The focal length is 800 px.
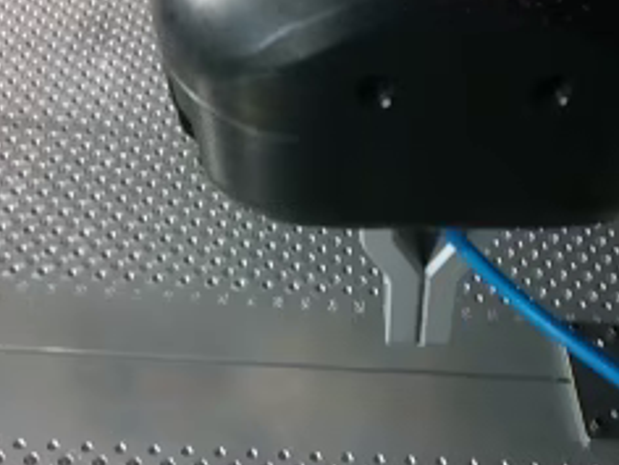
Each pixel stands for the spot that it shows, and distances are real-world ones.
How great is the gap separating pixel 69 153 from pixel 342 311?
0.273m

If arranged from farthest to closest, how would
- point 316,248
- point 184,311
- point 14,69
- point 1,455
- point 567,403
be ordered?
1. point 14,69
2. point 316,248
3. point 184,311
4. point 567,403
5. point 1,455

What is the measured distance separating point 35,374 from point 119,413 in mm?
64

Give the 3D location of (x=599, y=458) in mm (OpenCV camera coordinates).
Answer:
(188, 147, 501)

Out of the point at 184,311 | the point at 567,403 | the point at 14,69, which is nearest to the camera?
the point at 567,403

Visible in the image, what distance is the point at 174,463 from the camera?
1.593 feet

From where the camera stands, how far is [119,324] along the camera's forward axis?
1.831 ft

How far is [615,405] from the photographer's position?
0.526 meters

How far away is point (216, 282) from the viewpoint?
591mm

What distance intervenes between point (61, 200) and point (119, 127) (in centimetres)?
10.0

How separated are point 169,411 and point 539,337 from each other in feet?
0.877

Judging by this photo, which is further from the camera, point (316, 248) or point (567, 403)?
point (316, 248)

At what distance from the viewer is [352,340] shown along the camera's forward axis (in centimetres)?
55.9

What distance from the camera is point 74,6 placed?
838 mm

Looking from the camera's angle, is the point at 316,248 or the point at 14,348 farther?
the point at 316,248

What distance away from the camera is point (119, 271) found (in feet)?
1.943

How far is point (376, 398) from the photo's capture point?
52.6 cm

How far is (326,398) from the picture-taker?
524 millimetres

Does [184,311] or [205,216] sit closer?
[184,311]

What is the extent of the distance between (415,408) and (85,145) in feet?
1.185

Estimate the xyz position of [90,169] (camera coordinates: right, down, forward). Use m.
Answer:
(-0.178, -0.051, 0.669)

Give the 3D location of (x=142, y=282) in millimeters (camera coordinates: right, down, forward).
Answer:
(-121, 37, 586)

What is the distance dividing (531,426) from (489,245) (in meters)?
0.169
